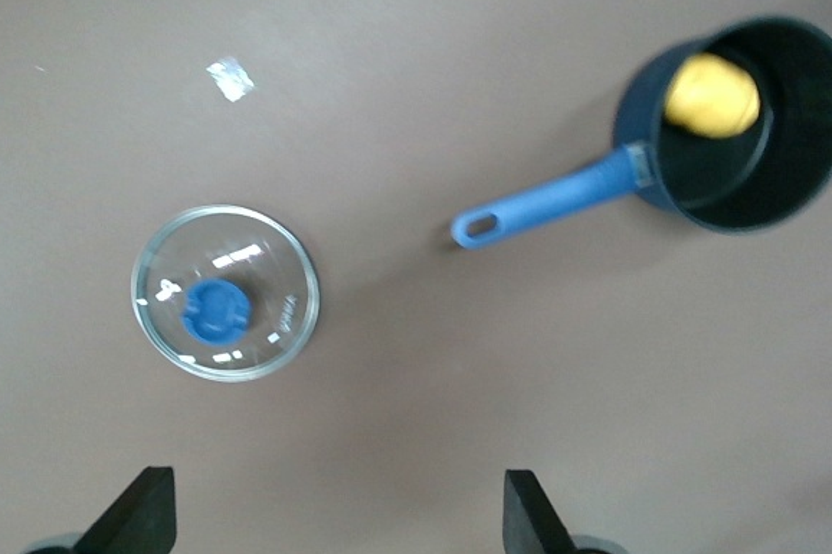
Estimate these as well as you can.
The off-center distance of the small white scrap located at <226, 72> from the gripper centerline is 12.1 cm left.
In the gripper frame, the small white scrap located at <226, 72>'s up/down displacement from the approach line is 20.4 cm up.
The along-axis distance from the fingertips to the small white scrap located at <226, 72> works out to 33.7 cm.
